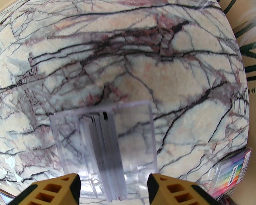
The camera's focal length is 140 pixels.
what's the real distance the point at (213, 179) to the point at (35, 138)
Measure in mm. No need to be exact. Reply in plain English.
roughly 332 mm
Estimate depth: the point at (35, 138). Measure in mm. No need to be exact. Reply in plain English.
About 173 mm.
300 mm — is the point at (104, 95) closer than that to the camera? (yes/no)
yes
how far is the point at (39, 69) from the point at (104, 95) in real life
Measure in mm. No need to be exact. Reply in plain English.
Best guess: 108 mm.
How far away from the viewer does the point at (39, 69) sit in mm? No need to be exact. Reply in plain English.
Looks like 173 mm.
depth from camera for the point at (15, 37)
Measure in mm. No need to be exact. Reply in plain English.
172 mm.
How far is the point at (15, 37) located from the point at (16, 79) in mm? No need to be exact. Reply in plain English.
88 mm
